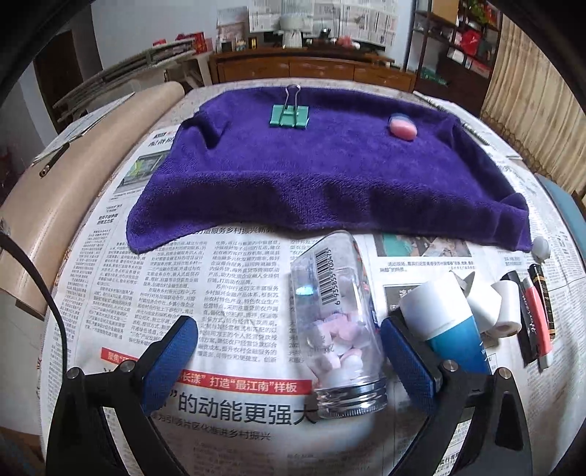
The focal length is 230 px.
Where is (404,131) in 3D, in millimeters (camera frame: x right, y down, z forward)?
(135, -145, 212)

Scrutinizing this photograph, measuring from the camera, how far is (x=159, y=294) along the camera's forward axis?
125mm

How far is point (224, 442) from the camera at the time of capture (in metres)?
0.08

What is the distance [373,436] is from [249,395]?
0.07 m

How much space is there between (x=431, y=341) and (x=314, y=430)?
0.07 m

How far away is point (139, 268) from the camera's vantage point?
13.5 cm

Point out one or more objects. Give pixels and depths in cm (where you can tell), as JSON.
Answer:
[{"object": "green binder clip", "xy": [289, 115], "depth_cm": 21.9}, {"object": "beige roll", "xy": [73, 190]}, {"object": "white cap", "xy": [439, 315], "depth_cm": 8.1}, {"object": "purple towel", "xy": [330, 168]}, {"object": "pink eraser", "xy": [402, 126], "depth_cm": 21.0}]

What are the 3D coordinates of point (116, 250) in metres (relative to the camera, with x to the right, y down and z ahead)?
(-0.140, -0.004, 0.143)

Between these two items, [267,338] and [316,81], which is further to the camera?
[316,81]

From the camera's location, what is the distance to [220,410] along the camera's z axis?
8.9 centimetres

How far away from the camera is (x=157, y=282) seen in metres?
0.13

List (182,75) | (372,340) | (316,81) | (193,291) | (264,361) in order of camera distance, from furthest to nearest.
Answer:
(182,75)
(316,81)
(193,291)
(264,361)
(372,340)

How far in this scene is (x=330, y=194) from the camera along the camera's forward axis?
0.420 feet

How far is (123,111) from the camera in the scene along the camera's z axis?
9.58 inches

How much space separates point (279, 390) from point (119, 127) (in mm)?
366

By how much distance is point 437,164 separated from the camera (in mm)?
195

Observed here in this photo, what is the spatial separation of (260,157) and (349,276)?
0.482 ft

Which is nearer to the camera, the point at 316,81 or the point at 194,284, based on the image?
the point at 194,284
